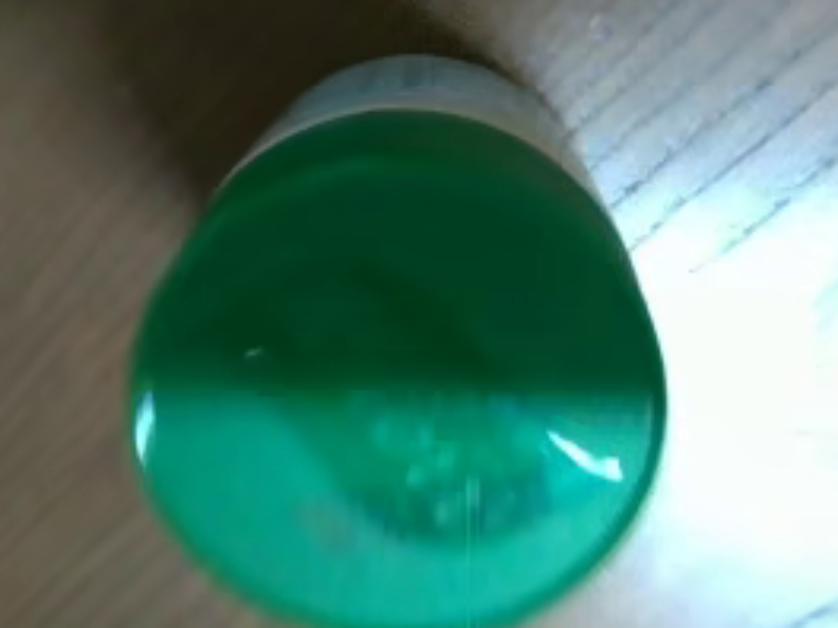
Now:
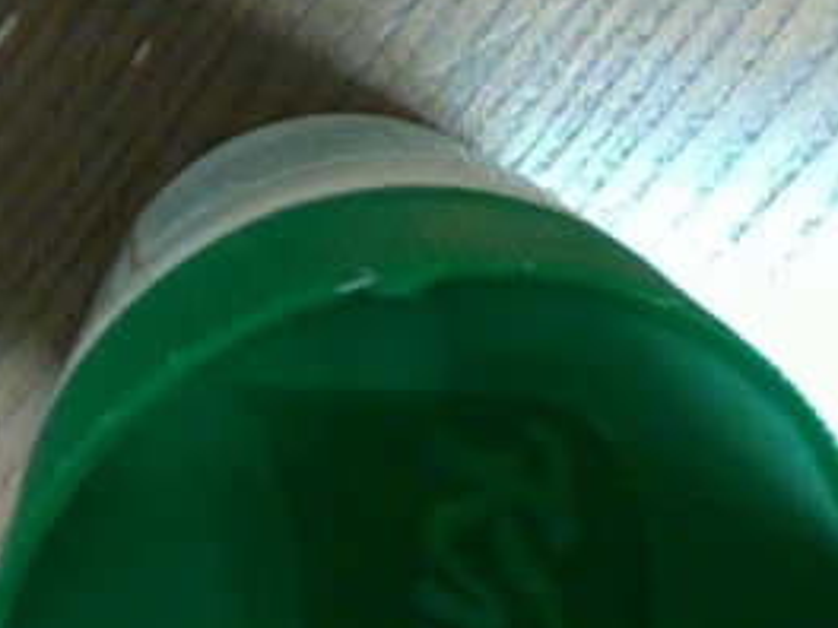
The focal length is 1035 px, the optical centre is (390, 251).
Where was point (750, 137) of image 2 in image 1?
[782, 3]
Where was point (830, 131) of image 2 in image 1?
out of view
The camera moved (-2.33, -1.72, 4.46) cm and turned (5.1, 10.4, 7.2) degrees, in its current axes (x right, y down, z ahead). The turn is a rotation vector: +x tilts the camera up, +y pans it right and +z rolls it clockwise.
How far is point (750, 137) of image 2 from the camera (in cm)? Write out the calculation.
Same point in image 1: (782, 3)
Lens distortion: small
With the camera's turn undone = (782, 3) rotated by (-5.1, -10.4, -7.2) degrees = (548, 75)
Disparity in x = 548 - 750 = -202 px
Pixels from centre = 548 - 390 = 158 px
Depth = (focal length × move right - pixels from centre × move ahead) / disparity = (1035 × (-2.33) - 158 × 4.46) / (-202) = (-2411.55 - 704.68) / (-202) = -3116.23 / (-202) = 15.4 cm
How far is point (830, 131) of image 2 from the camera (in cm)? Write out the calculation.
Same point in image 1: out of view, so can't triangulate
Estimated depth ≈ 15.7 cm
